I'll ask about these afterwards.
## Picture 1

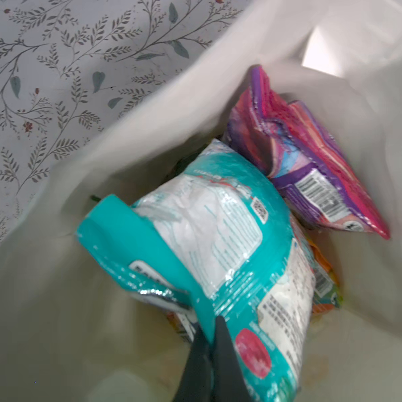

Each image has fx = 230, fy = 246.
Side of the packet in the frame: right.
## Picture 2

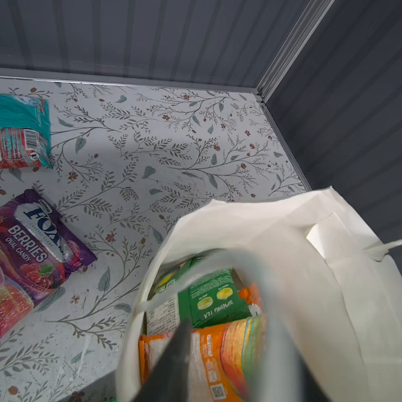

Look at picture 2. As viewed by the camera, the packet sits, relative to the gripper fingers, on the left.
